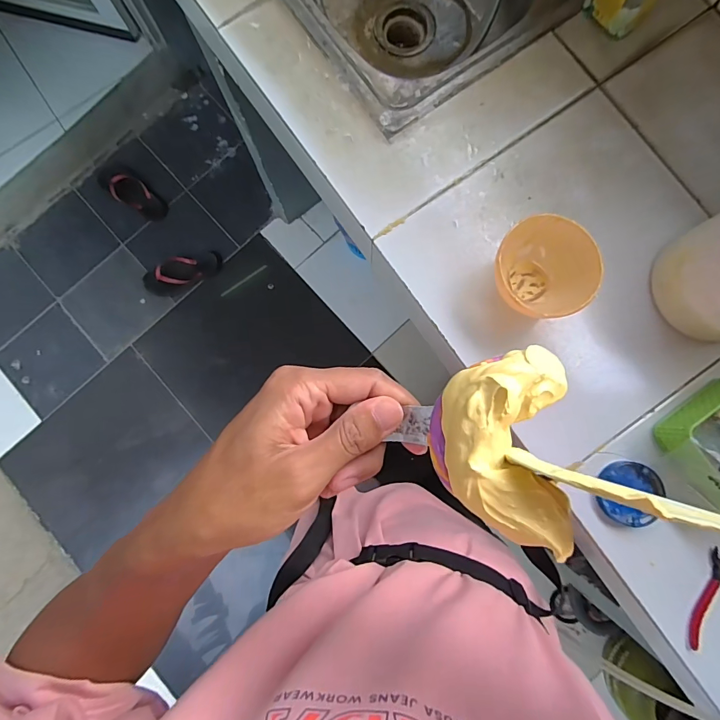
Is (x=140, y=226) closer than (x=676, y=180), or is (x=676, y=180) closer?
(x=676, y=180)

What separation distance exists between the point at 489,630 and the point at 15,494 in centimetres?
164.0

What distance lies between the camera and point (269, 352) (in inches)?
57.41

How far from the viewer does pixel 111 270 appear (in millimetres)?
1397

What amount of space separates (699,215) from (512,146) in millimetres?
269

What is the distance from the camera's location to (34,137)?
1.354m

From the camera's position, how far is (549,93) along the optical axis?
1.898 ft

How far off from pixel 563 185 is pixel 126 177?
143.9cm

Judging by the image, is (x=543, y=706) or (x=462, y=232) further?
(x=462, y=232)

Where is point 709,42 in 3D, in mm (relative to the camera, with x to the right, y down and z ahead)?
(498, -453, 582)

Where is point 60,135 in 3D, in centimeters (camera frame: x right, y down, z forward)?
(-100.1, -75.0, 136.2)

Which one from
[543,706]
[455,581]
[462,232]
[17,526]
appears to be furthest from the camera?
[17,526]

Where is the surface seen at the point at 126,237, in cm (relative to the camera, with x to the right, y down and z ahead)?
(-81.9, -43.1, 142.9)

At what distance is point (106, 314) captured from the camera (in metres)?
1.379

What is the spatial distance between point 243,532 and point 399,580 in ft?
0.650

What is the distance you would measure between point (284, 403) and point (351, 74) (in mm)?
593

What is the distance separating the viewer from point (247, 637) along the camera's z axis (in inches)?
11.03

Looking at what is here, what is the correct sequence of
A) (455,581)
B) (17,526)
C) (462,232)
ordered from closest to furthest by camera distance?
(455,581) < (462,232) < (17,526)

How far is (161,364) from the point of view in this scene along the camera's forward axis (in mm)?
1415

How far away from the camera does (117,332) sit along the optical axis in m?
1.376

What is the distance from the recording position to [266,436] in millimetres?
184

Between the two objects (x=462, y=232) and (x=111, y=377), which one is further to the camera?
(x=111, y=377)

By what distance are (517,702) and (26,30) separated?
2054 millimetres
